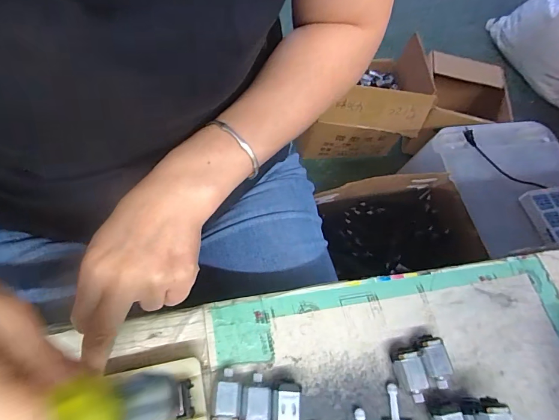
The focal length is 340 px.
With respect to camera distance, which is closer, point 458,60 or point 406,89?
point 406,89

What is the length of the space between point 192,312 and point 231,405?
6.8 centimetres

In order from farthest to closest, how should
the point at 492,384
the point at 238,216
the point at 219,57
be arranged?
1. the point at 238,216
2. the point at 492,384
3. the point at 219,57

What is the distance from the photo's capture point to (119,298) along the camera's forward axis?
0.616 feet

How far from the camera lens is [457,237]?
0.68m

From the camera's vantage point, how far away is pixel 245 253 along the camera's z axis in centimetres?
31.8

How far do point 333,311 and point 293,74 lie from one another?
182mm

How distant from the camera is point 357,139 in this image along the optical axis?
1081 millimetres

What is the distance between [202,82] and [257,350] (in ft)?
0.60

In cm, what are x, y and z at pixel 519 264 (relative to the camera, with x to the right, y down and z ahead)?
(19.6, 4.6, 30.0)

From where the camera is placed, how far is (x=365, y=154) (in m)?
1.18

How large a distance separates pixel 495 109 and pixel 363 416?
1193 millimetres

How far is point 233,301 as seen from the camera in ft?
0.82

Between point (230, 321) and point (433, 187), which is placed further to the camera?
point (433, 187)

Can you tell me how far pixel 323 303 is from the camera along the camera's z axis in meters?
0.26

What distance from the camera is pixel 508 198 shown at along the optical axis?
86.7cm

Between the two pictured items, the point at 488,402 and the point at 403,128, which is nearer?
the point at 488,402

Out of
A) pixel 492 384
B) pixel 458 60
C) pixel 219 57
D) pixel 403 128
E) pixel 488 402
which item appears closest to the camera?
pixel 219 57

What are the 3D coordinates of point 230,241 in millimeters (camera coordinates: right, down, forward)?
(-51, 32, 332)

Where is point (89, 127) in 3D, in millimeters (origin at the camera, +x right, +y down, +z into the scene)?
(-113, -48, 190)

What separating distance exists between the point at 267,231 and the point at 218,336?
0.12 meters

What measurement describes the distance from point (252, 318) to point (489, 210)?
0.85 meters

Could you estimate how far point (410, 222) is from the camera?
0.72 m
